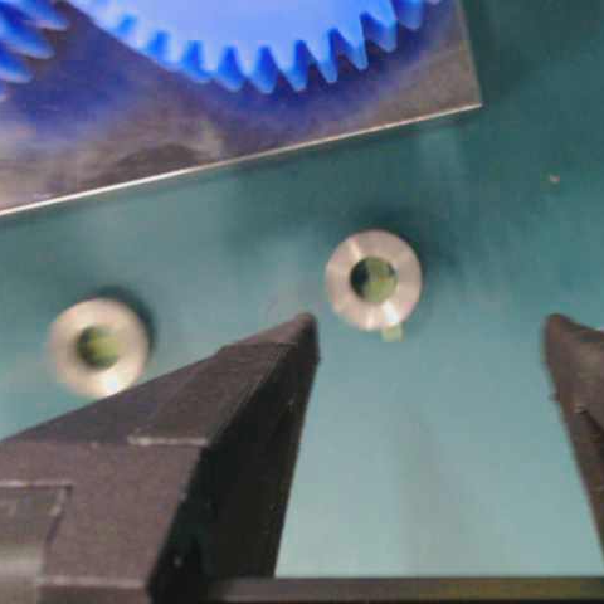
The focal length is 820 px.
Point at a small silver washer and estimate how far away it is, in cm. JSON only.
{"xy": [101, 313], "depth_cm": 20.4}
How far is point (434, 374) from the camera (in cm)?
21.1
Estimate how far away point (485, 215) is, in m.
0.208
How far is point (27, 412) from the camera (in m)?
0.210
